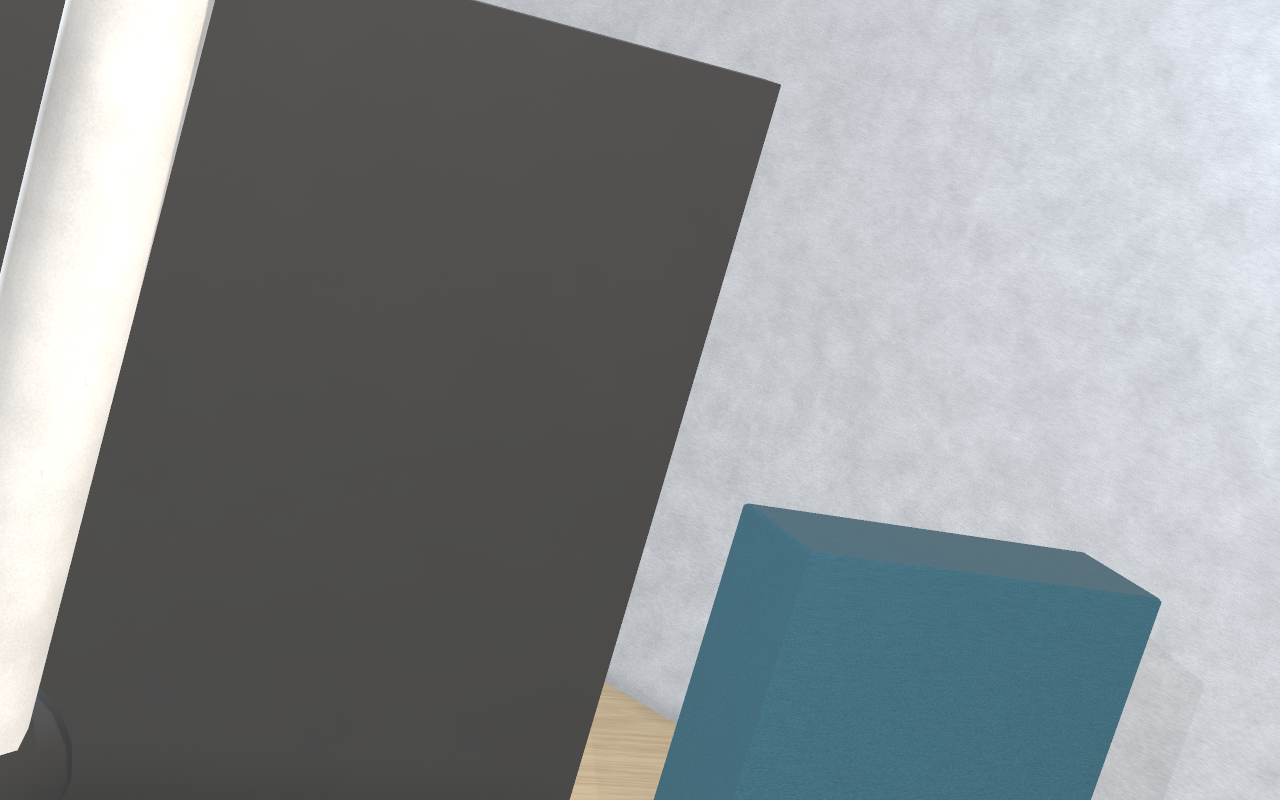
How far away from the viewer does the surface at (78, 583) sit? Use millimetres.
982 mm
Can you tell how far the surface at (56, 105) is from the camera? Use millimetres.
560 mm
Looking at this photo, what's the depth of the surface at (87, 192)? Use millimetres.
561 mm
